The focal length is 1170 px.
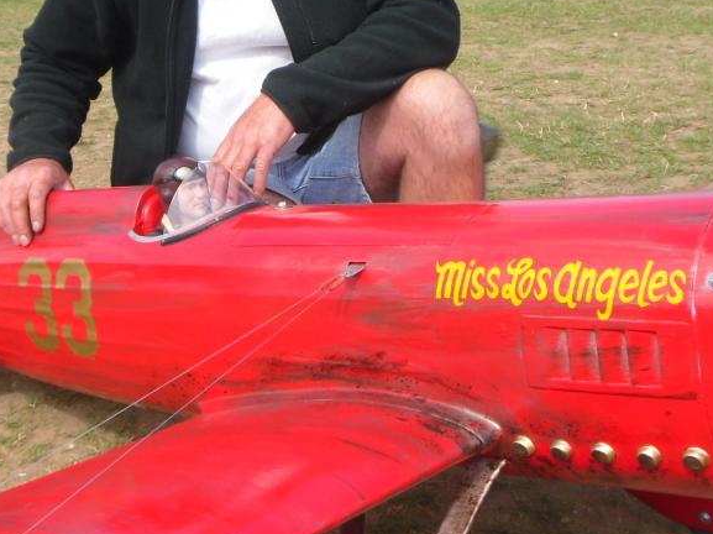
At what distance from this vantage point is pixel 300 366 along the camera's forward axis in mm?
2929

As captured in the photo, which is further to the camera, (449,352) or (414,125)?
(414,125)

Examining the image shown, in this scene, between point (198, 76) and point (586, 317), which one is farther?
point (198, 76)

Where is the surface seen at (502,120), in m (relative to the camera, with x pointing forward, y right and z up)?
(7.20, 0.89, 0.90)

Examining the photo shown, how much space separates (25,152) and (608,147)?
3.78m

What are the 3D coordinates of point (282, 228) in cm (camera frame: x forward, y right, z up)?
(299, -19, 10)

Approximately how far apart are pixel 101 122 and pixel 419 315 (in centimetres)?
575

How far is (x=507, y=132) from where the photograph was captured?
6.95 meters

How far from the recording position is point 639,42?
30.6 ft

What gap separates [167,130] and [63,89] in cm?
43

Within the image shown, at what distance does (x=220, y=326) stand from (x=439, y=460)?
0.80 m

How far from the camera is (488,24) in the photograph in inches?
415

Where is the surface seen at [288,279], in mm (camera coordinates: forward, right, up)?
(2907, -170, -32)

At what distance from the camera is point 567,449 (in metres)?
2.64

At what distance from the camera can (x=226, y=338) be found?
10.0 ft

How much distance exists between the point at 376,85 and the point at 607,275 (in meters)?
0.98

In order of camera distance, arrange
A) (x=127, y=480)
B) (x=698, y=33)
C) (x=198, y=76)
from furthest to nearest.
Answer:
1. (x=698, y=33)
2. (x=198, y=76)
3. (x=127, y=480)

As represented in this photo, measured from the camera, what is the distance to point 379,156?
132 inches

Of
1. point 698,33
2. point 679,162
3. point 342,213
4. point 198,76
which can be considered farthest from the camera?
point 698,33

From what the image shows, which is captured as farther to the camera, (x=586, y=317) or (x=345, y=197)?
(x=345, y=197)

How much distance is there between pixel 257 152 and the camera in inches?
121

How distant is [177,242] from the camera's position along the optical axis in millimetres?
3146

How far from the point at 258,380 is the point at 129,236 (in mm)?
598
